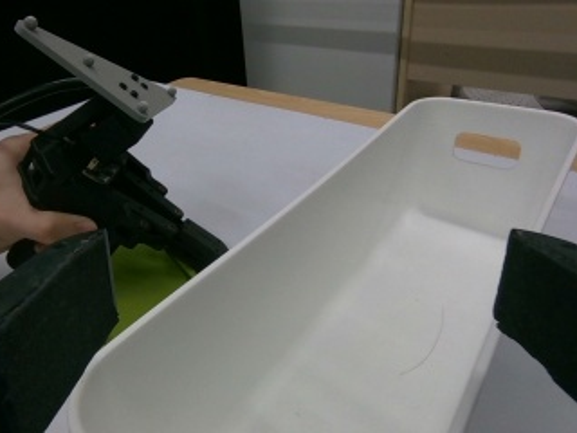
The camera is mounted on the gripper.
| d(pixel 255,74, pixel 406,244) (centimeters) | 168 |
| measured depth of pixel 466,213 (centimeters) | 30 |
| camera-to-pixel 215,210 distance (centimeters) | 35 |
| viewer distance to pixel 406,244 (centimeters) | 29 |
| distance pixel 321,204 to pixel 215,210 (centimeters) | 17 |
| range to pixel 321,204 (centimeters) | 20 |
| pixel 255,74 or pixel 159,341 farther away | pixel 255,74 |
| pixel 233,76 depth from viewpoint (centimeters) | 171 |
